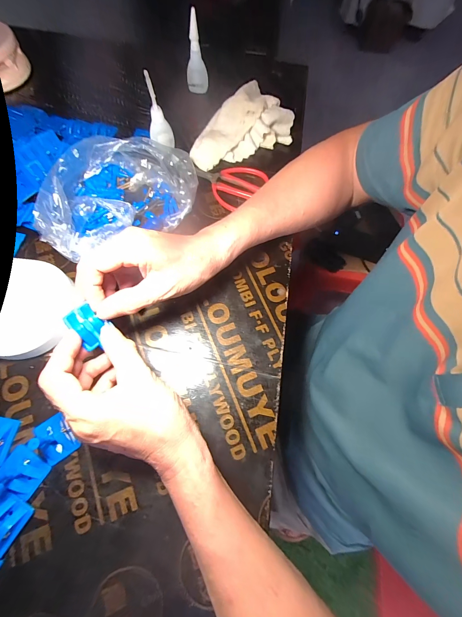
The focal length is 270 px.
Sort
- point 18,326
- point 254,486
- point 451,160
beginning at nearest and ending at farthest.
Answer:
point 451,160 → point 254,486 → point 18,326

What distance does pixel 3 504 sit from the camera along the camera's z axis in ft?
0.866

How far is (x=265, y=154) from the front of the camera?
0.460 metres

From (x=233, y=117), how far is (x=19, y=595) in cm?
62.0

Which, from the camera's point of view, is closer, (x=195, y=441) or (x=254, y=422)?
(x=195, y=441)

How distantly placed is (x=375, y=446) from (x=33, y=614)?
0.351 meters

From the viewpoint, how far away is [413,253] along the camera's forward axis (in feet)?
0.852

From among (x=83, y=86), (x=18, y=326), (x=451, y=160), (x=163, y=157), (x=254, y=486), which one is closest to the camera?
(x=451, y=160)

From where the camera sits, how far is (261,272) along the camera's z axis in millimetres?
372

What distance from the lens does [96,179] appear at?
402mm

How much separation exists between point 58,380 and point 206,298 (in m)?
0.186

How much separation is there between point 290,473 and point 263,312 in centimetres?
30.3

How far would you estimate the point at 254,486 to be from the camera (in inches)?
11.05

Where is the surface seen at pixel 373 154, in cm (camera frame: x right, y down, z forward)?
(15.7, -16.9, 30.0)

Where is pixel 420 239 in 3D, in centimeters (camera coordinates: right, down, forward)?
(17.5, -6.3, 25.2)

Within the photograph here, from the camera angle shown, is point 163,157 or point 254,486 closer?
point 254,486

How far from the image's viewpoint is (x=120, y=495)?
274 millimetres

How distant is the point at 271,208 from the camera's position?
1.095 feet

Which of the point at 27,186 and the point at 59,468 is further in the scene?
the point at 27,186

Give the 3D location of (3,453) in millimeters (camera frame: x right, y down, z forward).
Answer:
(-235, 149, 281)

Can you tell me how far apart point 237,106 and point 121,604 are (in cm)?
62.2

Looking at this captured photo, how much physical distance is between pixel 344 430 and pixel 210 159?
43.3 centimetres

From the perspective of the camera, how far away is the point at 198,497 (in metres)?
0.221
